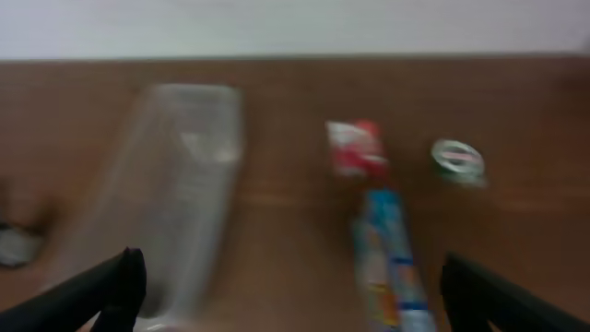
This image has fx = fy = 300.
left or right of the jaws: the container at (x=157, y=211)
left
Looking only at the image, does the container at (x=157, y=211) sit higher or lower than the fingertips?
higher
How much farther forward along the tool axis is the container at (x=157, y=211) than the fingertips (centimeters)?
29.2 centimeters
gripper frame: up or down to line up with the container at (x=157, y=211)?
down
